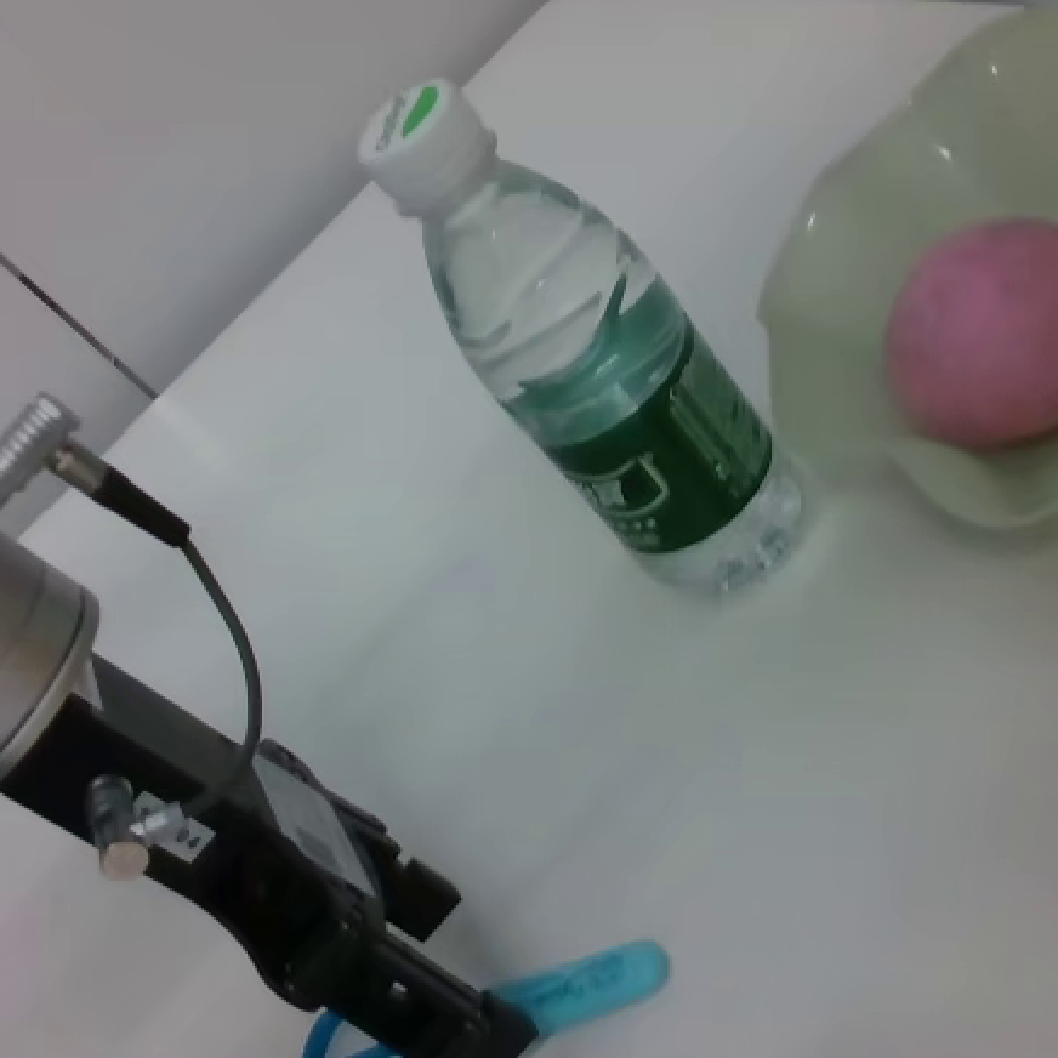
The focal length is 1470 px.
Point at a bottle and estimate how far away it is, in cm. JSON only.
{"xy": [576, 336], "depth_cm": 39.5}
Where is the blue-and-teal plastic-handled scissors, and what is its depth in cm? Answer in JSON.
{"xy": [571, 996], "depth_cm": 39.0}
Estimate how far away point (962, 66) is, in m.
0.473
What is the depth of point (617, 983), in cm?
38.7
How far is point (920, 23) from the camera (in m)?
0.608
